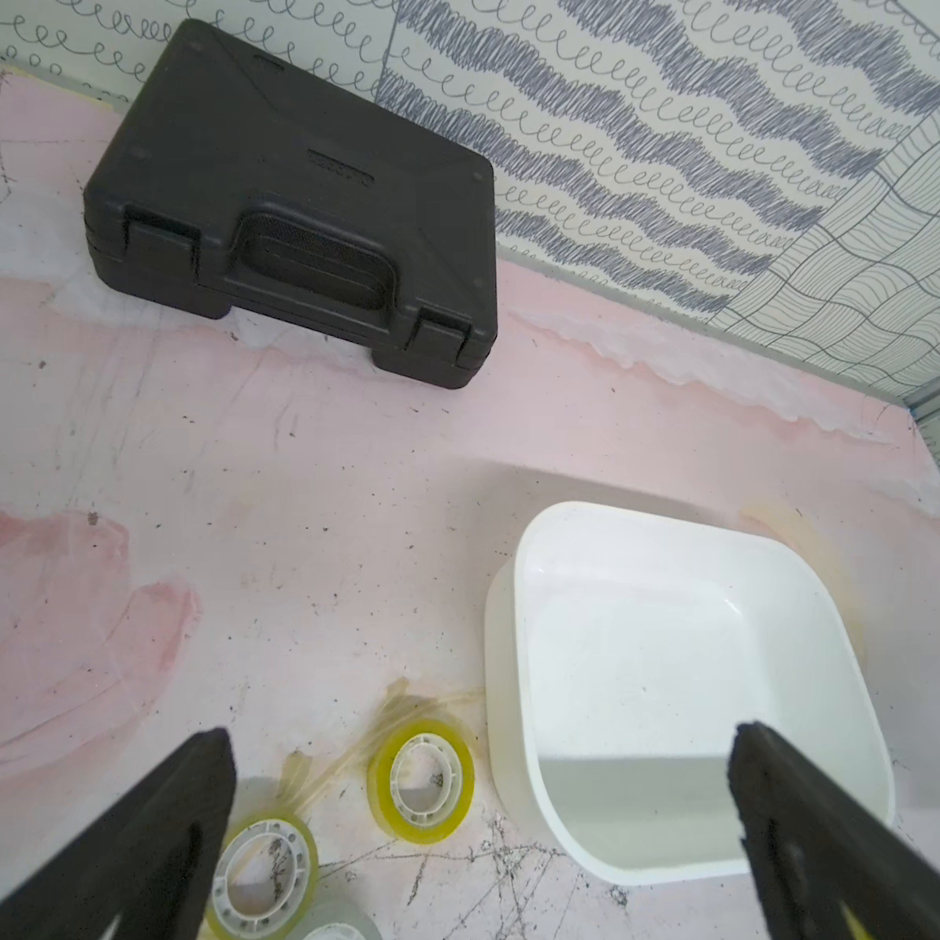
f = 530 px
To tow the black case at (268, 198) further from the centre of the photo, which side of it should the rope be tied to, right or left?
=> left
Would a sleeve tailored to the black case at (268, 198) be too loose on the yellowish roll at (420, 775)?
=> yes
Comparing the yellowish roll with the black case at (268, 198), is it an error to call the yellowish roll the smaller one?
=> no
